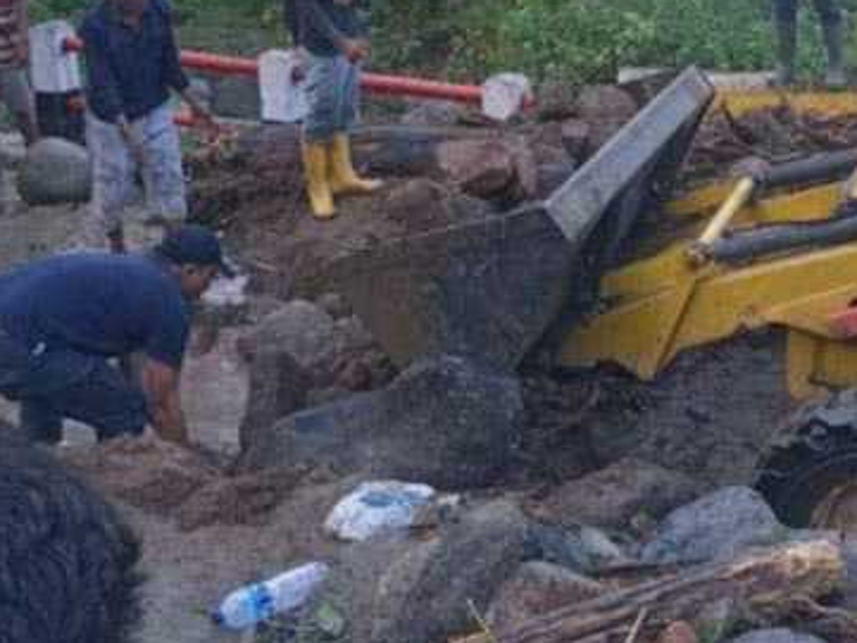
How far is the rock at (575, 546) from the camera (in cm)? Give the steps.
Opposite edges: (534, 540), (628, 557)
Actual span: about 25.2 cm
Span in pixels = sqrt((628 - 534)^2 + (557 - 540)^2) = 96 px
Focal length: about 1970 px
Depth = focal length * actual span / span in pixels = 1970 * 25.2 / 96 = 517.1 cm
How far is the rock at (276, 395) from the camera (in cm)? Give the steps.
Opposite edges: (266, 349), (257, 450)
Actual span: about 35.5 cm
Span in pixels = sqrt((266 - 257)^2 + (450 - 349)^2) = 101 px
Depth = focal length * actual span / span in pixels = 1970 * 35.5 / 101 = 692.4 cm
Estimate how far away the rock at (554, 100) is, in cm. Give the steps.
Opposite edges: (532, 101), (577, 100)
Actual span: about 23.8 cm
Span in pixels = sqrt((577 - 532)^2 + (101 - 100)^2) = 45 px
Depth = focal length * actual span / span in pixels = 1970 * 23.8 / 45 = 1041.9 cm
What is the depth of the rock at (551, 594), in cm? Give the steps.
Opposite edges: (489, 625), (602, 582)
Actual span: about 29.3 cm
Span in pixels = sqrt((602 - 489)^2 + (625 - 582)^2) = 121 px
Depth = focal length * actual span / span in pixels = 1970 * 29.3 / 121 = 477.0 cm
